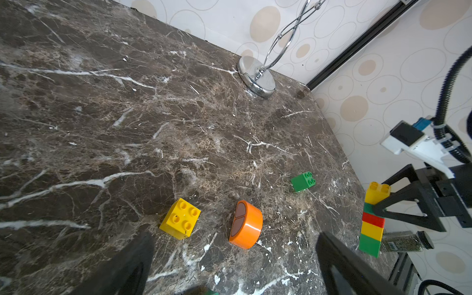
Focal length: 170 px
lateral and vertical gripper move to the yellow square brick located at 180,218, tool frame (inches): 2.5 left; 2.7 down
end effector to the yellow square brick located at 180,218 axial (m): 0.075
